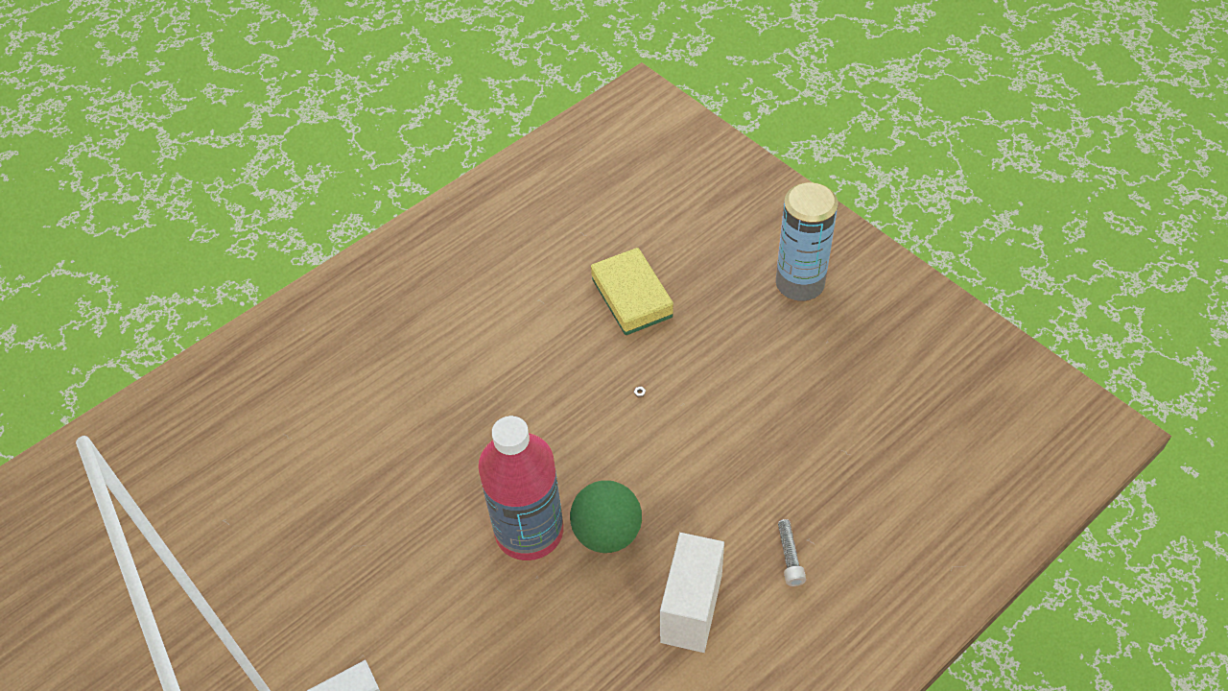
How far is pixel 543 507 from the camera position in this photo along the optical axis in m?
1.066

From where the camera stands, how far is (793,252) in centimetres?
124.0

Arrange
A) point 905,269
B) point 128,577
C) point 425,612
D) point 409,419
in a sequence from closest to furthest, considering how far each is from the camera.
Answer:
1. point 128,577
2. point 425,612
3. point 409,419
4. point 905,269

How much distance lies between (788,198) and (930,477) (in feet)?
1.006

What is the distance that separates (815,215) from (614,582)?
1.333 feet

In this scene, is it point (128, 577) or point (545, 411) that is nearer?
point (128, 577)

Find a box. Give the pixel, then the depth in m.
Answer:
[691, 592], 1.032 m

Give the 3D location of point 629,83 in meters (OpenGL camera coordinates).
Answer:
(0.020, 0.327, -1.518)

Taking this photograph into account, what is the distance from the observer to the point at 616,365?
4.137ft

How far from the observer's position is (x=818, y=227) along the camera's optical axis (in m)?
1.204

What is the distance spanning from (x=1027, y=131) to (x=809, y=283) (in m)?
1.400

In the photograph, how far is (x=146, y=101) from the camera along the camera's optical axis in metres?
2.617

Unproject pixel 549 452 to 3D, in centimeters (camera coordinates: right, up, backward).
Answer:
(-5.6, -9.3, -105.4)

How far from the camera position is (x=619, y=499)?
109.3 centimetres

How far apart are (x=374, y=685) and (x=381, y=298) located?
443mm

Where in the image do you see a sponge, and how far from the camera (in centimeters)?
(632, 291), 128.7 centimeters

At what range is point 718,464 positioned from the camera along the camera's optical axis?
1186 mm

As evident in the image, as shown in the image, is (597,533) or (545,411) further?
(545,411)

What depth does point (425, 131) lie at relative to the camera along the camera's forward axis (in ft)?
8.294
